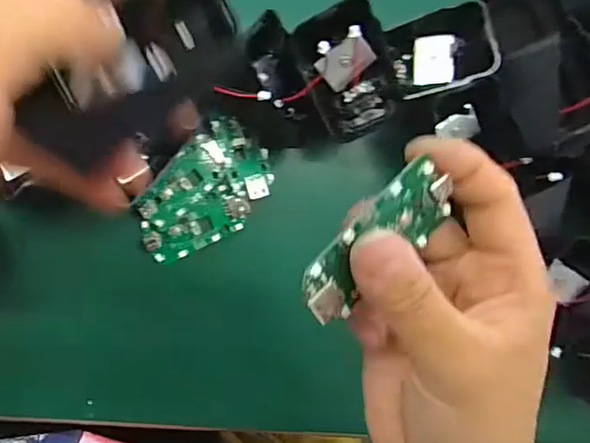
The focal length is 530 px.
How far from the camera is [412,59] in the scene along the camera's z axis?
0.349 m

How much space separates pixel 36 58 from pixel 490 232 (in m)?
0.164

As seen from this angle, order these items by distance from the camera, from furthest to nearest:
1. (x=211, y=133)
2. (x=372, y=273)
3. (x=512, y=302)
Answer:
1. (x=211, y=133)
2. (x=512, y=302)
3. (x=372, y=273)

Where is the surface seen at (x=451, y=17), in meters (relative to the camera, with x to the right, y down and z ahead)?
(0.081, -0.113, 0.339)

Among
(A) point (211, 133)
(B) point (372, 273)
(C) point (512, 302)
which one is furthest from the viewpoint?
(A) point (211, 133)

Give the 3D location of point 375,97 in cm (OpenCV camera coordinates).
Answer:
(4.0, -6.9, 32.6)

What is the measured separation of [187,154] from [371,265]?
164 millimetres

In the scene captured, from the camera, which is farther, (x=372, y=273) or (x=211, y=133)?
(x=211, y=133)

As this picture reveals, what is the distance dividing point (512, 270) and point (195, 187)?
0.171 m

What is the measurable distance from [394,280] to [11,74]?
129 mm

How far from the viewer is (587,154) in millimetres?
364

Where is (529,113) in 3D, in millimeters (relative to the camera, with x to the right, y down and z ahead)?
(124, -58, 343)

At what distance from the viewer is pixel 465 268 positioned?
8.52 inches

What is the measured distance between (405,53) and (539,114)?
0.081 m

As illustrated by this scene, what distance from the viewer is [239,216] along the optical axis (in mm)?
317

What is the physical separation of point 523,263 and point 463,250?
0.019 meters

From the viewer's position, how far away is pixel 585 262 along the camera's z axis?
366mm

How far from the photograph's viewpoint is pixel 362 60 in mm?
316

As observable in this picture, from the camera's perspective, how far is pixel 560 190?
360 millimetres

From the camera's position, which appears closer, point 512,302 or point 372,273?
point 372,273

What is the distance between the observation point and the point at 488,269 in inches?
8.32

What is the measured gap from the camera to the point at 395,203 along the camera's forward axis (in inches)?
7.58
